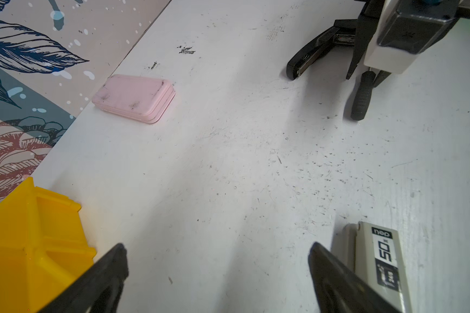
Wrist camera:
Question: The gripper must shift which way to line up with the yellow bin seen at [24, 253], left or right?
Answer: Left.

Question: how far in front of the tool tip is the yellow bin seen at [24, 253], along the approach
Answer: Roughly 133 millimetres.

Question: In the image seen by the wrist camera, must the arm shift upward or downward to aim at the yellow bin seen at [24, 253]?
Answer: Down.

